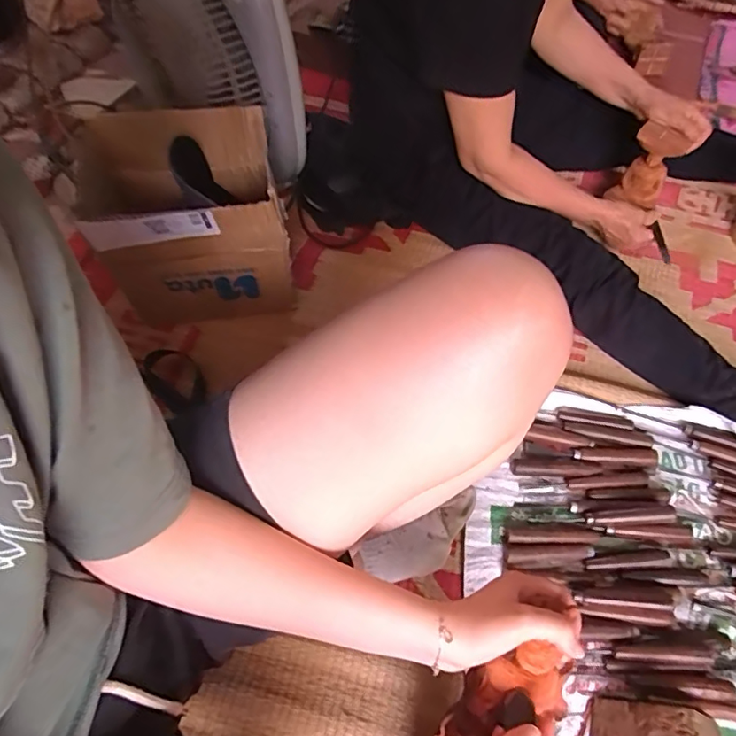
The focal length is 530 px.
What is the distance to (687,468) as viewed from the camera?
2.249 ft

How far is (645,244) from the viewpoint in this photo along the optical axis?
88.7 cm

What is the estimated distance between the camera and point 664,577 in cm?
60.0

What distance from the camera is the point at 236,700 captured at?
0.536 metres

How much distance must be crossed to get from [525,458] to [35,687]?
55.6 cm

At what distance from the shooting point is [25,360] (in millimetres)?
247

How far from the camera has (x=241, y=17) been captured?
738mm

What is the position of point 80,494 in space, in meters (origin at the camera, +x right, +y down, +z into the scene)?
(-0.150, 0.068, 0.292)

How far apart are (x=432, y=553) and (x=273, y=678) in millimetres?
215

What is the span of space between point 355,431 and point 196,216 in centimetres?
42.9

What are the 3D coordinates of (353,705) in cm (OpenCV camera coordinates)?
(-1.3, 35.4, 54.3)

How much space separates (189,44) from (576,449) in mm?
786

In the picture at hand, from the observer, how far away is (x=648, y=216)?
87.3cm

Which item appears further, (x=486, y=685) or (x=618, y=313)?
(x=618, y=313)

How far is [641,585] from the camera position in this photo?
0.594 m

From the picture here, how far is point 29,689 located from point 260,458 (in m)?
0.172

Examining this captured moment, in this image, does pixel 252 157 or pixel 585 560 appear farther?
pixel 252 157

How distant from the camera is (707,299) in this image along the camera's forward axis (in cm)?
87.5

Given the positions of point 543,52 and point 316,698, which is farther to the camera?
point 543,52

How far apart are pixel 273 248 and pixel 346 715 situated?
0.557 meters

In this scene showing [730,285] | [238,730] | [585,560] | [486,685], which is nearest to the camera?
[486,685]

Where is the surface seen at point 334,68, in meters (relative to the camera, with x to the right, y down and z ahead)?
(-0.064, -0.619, 1.142)

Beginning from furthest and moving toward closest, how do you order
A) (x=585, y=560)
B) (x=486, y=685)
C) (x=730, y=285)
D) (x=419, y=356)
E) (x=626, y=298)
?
(x=730, y=285) > (x=626, y=298) > (x=585, y=560) > (x=486, y=685) > (x=419, y=356)
